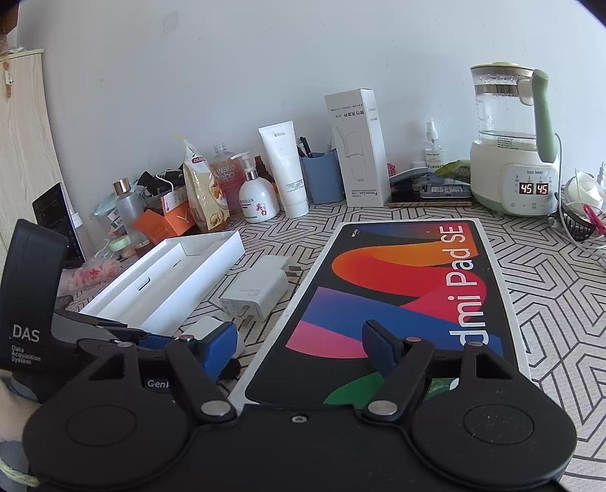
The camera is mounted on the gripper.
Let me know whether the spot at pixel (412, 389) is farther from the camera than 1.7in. Yes.
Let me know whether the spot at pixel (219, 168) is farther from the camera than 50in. No.
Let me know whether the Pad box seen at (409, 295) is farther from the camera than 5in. Yes.
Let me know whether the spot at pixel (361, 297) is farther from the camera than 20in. No.
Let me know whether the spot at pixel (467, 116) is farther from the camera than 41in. No.
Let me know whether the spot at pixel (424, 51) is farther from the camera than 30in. No.
